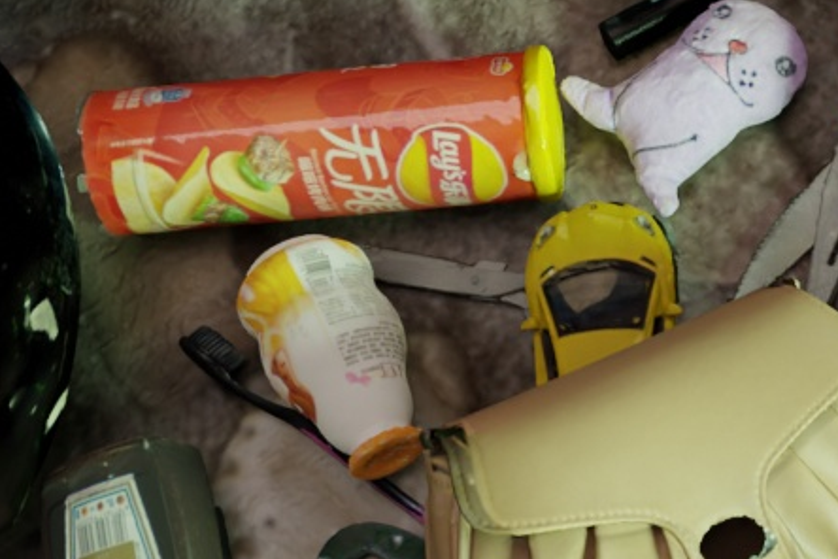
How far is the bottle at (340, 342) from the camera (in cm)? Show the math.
Opposite edges: (281, 241), (397, 473)
Physical size across the line of sight ≈ 11.3 cm
Size in pixels = √((397 − 281)² + (473 − 241)²) = 259 px
Focal length ≈ 1730 px
Depth = focal length × physical size ÷ size in pixels = 1730 × 11.3 ÷ 259 = 75.5 cm
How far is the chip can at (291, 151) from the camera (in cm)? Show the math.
Opposite edges: (82, 169), (561, 120)
Physical size across the line of sight ≈ 22.2 cm
Size in pixels = √((561 − 82)² + (169 − 120)²) = 481 px
Depth = focal length × physical size ÷ size in pixels = 1730 × 22.2 ÷ 481 = 79.8 cm
